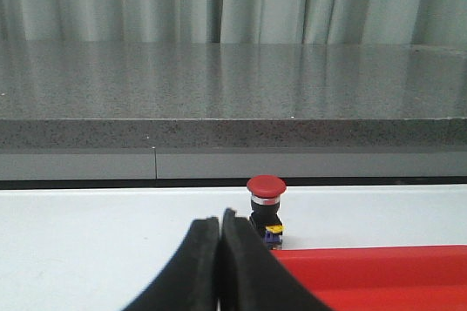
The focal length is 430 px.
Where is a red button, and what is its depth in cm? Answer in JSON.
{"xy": [264, 185], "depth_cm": 41.9}
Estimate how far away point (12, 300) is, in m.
0.378
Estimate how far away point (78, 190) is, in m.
0.565
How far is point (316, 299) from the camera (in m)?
0.077
